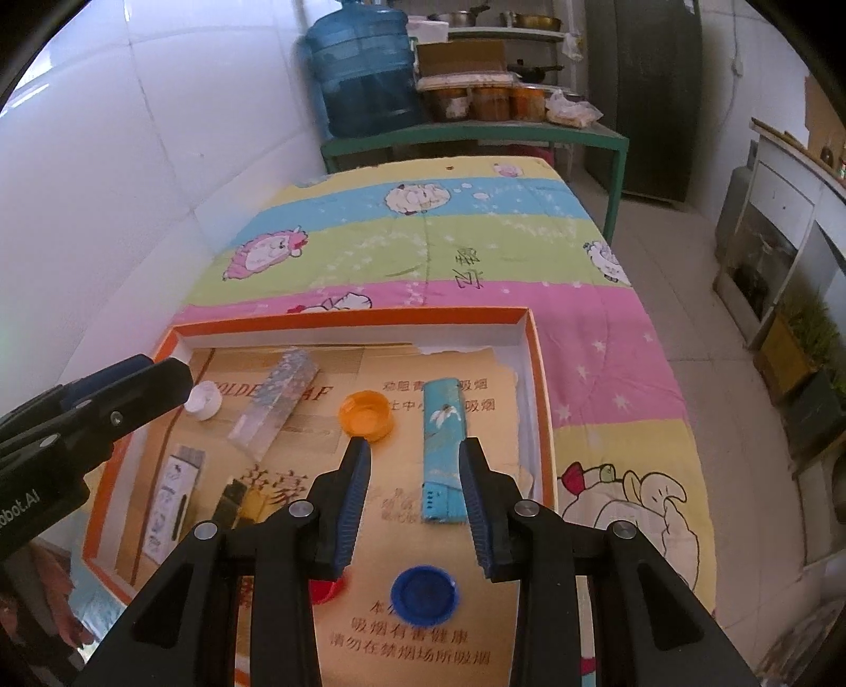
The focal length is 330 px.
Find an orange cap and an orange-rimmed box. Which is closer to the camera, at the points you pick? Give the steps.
Orange cap: pixel (365, 415), depth ≈ 18.6 cm
Orange-rimmed box: pixel (539, 370), depth ≈ 16.2 cm
Compare the depths: 16.2 < 18.6
Closer to the camera: orange-rimmed box
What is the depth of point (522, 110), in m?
0.63
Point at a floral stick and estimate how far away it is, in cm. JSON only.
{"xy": [275, 404], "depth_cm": 18.3}
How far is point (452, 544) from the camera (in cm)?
13.9
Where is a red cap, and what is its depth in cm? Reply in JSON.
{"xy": [322, 588], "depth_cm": 12.4}
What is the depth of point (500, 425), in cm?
17.4
